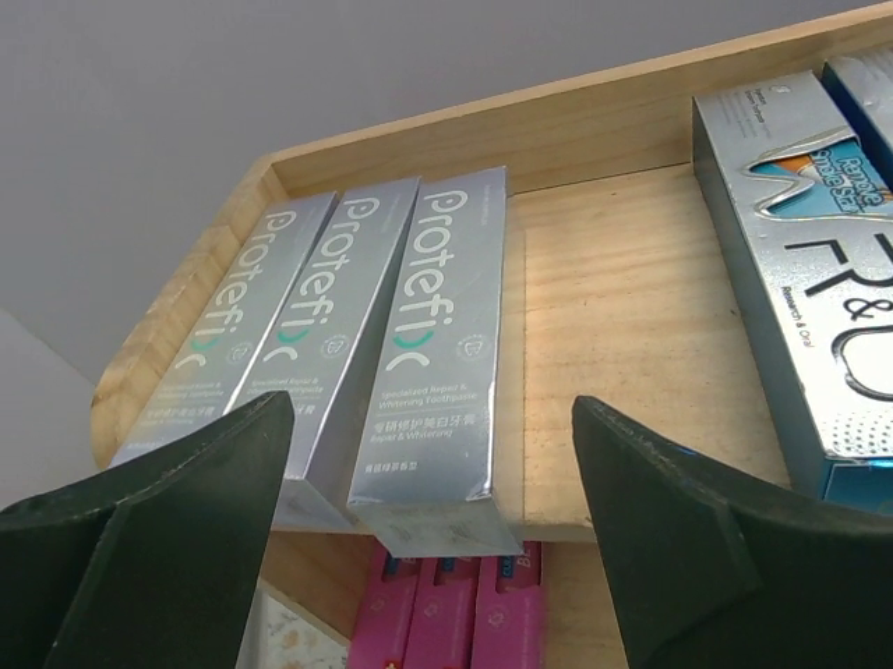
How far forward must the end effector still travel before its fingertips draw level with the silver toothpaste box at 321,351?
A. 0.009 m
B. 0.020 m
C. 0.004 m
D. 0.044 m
D
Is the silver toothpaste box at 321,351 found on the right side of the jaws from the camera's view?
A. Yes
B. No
B
